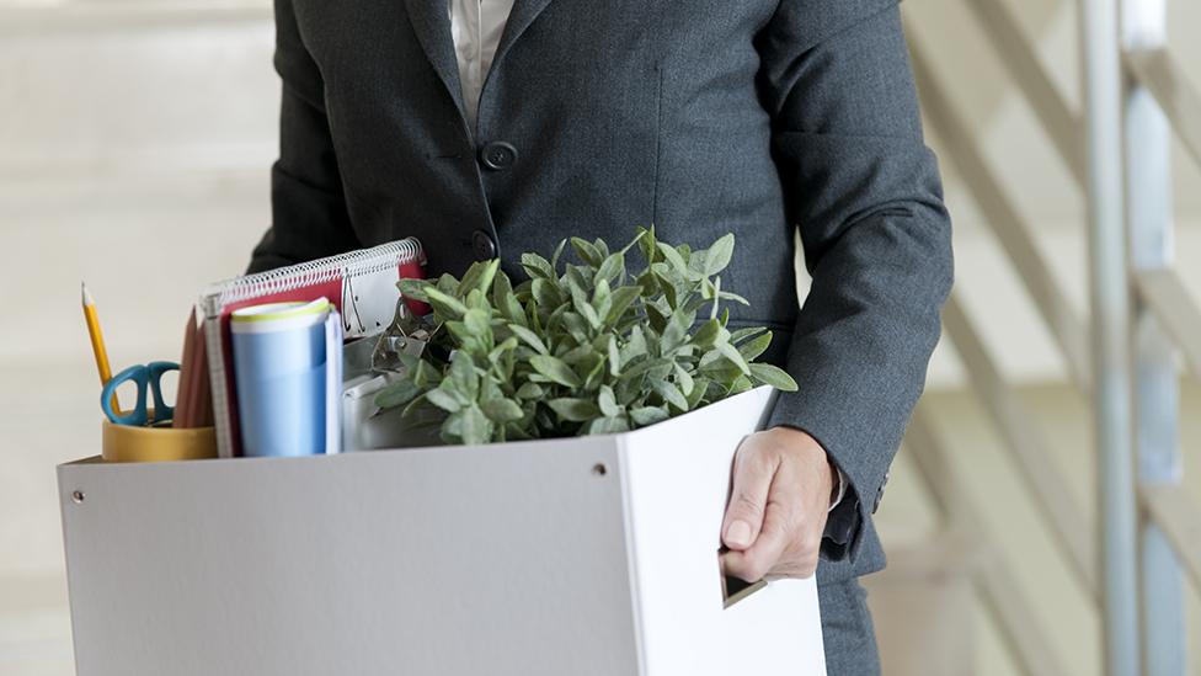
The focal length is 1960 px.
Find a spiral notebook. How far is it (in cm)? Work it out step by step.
Pixel: (304, 285)
Edges: (211, 366), (420, 243)
Size in pixels = √((420 − 211)² + (366 − 243)²) = 243 px
Physical size ≈ 14.5 cm
Depth = focal length × physical size ÷ size in pixels = 1960 × 14.5 ÷ 243 = 117.0 cm
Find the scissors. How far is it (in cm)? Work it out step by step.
Pixel: (143, 383)
Edges: (108, 416), (179, 365)
Size in pixels = √((179 − 108)² + (416 − 365)²) = 87 px
Physical size ≈ 5.0 cm
Depth = focal length × physical size ÷ size in pixels = 1960 × 5.0 ÷ 87 = 112.6 cm
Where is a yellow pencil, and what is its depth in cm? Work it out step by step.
Pixel: (97, 341)
Edges: (83, 282), (118, 414)
Size in pixels = √((118 − 83)² + (414 − 282)²) = 137 px
Physical size ≈ 7.8 cm
Depth = focal length × physical size ÷ size in pixels = 1960 × 7.8 ÷ 137 = 111.6 cm
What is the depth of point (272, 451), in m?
1.05
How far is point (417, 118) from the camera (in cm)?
133.7
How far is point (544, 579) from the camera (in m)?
1.02
